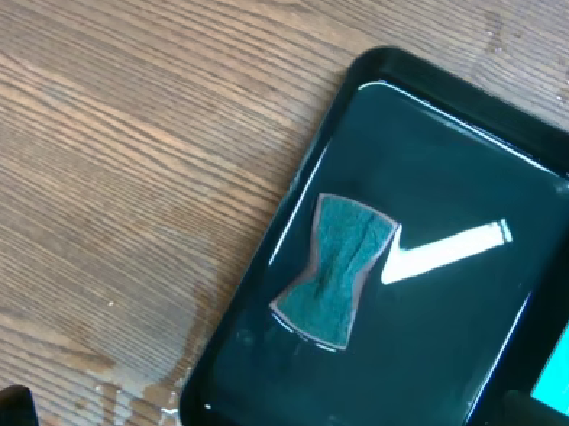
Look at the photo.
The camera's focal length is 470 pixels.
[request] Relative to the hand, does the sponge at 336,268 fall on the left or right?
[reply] Right
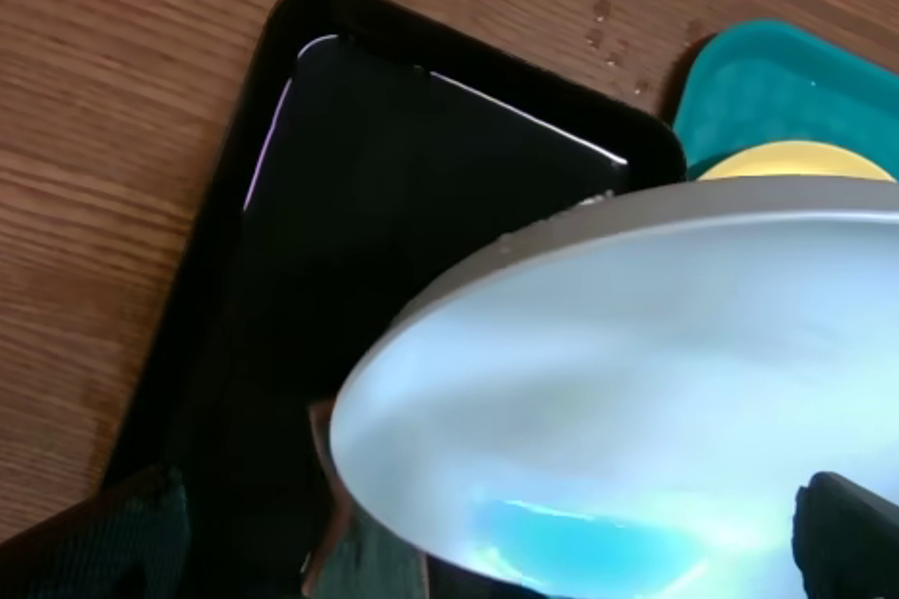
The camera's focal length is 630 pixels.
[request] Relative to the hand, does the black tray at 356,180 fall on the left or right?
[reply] Left
